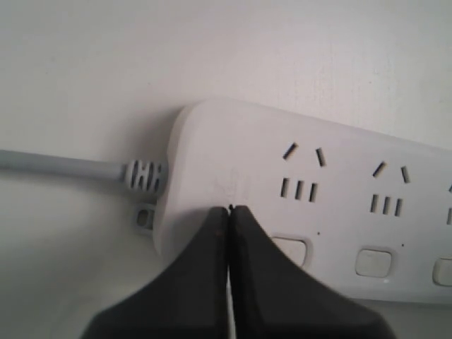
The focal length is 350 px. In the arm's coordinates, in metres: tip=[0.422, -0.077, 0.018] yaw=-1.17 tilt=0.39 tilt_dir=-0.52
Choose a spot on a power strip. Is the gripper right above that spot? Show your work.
Power strip: pixel (354, 201)
Going straight down, the gripper lands at: (202, 215)
Gap right in the image ≈ 0.055 m
Gap up in the image ≈ 0.010 m
Image right, in the arm's axes = (cos(yaw), sin(yaw)) = (cos(-1.17), sin(-1.17)) = (0.390, -0.921)
Image up, in the arm's axes = (-sin(yaw), cos(yaw)) = (0.921, 0.390)
Move = gap right * image right + gap up * image up = 0.055 * (0.390, -0.921) + 0.010 * (0.921, 0.390) = (0.031, -0.047) m
Goal = tip + move = (0.422, -0.077) + (0.031, -0.047) = (0.453, -0.124) m
Length of the move = sqrt(0.031^2 + (-0.047)^2) = 0.056 m
Lined up (within 0.02 m)? 0.056 >= 0.02, so no
